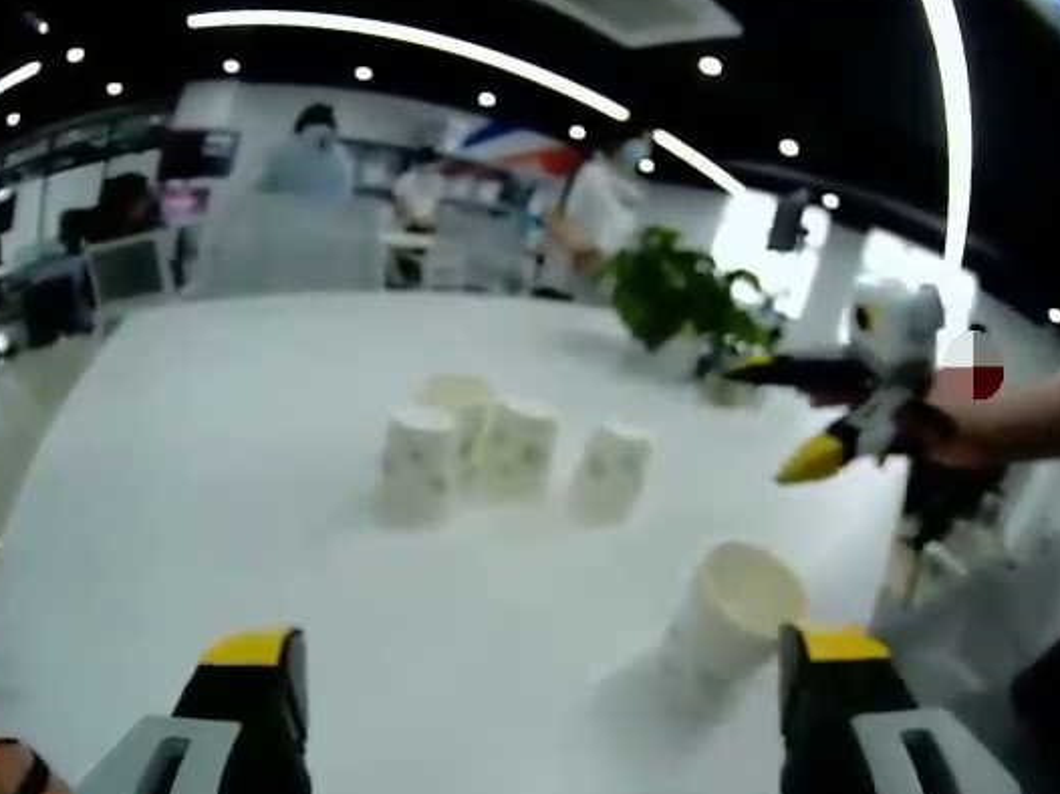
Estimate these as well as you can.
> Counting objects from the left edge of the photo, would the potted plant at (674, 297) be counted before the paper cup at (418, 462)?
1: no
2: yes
1
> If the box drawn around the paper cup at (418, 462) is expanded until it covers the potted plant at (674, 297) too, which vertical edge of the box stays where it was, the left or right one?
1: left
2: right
1
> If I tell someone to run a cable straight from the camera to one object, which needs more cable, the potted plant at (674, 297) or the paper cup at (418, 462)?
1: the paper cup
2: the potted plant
2
